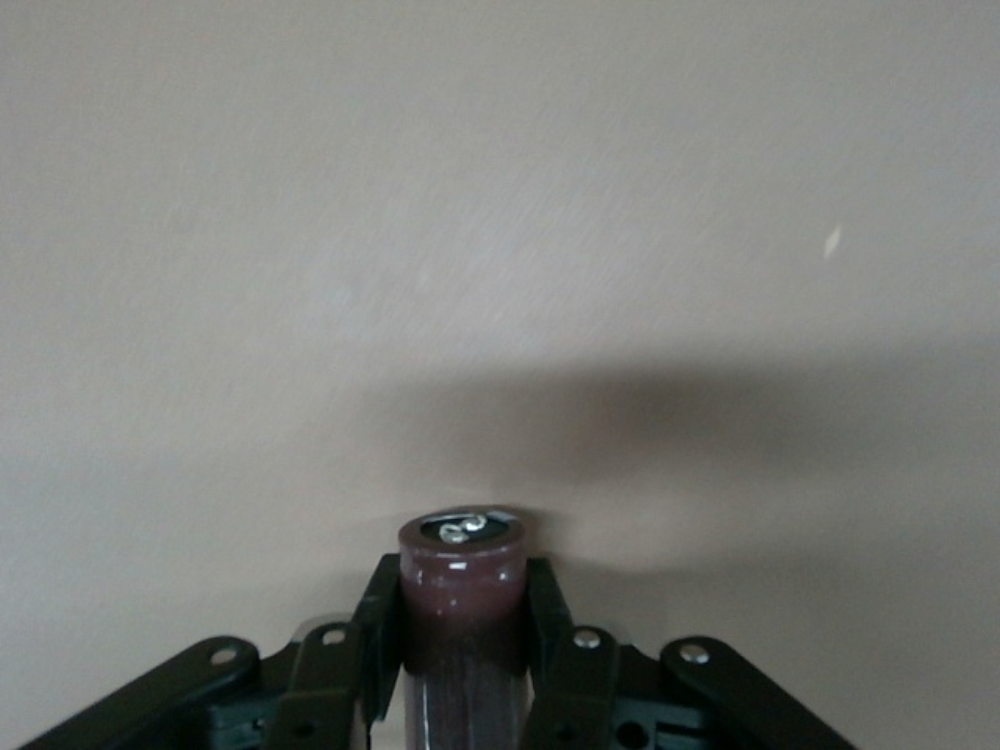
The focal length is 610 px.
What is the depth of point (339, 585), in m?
0.171
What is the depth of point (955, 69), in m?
0.140
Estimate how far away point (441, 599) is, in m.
0.129
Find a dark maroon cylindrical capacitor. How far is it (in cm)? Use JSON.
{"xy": [463, 558], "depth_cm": 12.8}
